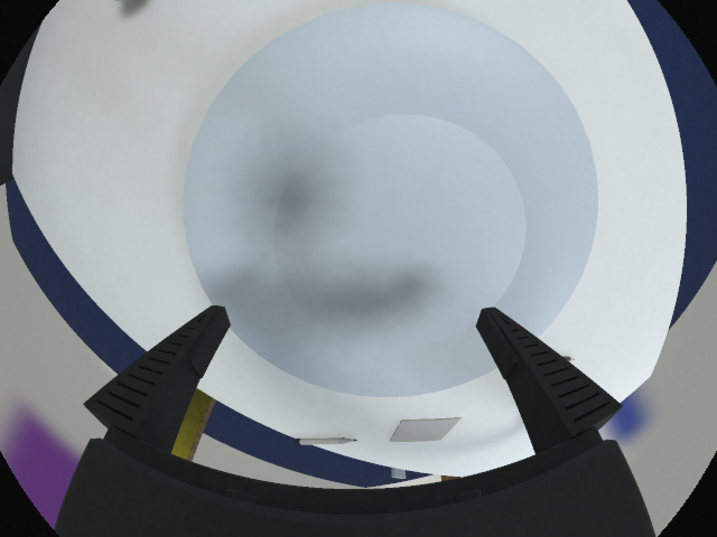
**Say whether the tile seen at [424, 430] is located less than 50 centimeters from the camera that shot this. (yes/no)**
Yes.

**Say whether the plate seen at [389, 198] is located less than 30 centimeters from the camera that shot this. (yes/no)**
Yes.

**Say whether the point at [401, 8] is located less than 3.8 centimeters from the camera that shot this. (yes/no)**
No.

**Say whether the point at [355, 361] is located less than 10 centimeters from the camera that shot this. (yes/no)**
No.

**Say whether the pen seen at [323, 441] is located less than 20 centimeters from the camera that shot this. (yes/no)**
No.

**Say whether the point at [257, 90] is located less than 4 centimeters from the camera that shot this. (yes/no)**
No.

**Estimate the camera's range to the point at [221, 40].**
~8.1 centimeters.

